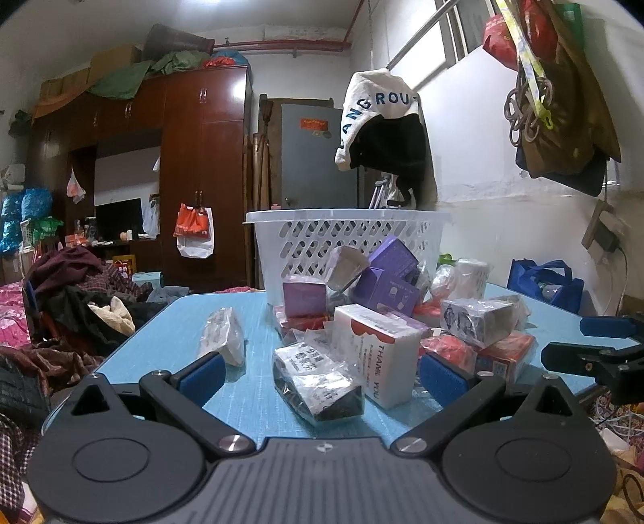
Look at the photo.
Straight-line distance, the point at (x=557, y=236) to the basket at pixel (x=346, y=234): 720 millimetres.
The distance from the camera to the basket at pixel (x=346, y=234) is 372 millimetres.
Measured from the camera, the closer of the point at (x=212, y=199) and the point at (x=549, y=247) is the point at (x=549, y=247).
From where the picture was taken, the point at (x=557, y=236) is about 666 millimetres away.
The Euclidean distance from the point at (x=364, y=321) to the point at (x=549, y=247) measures 840 millimetres.
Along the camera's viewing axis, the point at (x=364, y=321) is 196 millimetres out.
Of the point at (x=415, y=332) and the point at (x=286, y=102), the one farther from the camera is the point at (x=286, y=102).
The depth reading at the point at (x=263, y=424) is 166 millimetres.
